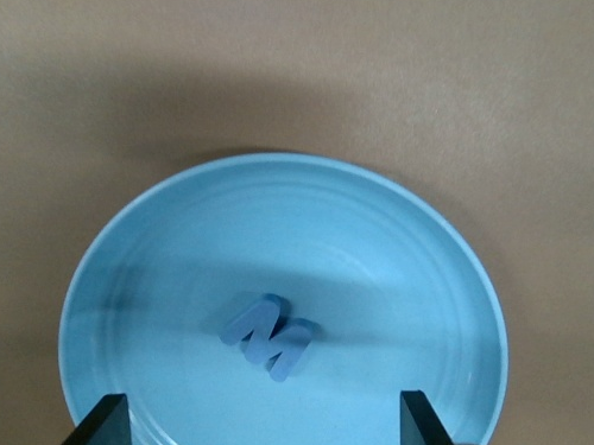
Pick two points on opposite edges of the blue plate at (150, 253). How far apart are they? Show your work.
True size ≈ 19.1 cm
Edge pixels: (59, 334), (505, 334)
Size in pixels = 505 − 59 = 446 px
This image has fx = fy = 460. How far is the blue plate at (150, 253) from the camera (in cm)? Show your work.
Distance from the camera = focal length × true size / size in pixels = 460 × 19.1 / 446 = 19.7 cm
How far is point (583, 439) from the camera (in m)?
0.234
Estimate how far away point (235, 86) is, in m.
0.197
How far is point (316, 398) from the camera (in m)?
0.227
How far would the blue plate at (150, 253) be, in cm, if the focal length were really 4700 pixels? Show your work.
Distance from the camera = focal length × true size / size in pixels = 4700 × 19.1 / 446 = 201.3 cm
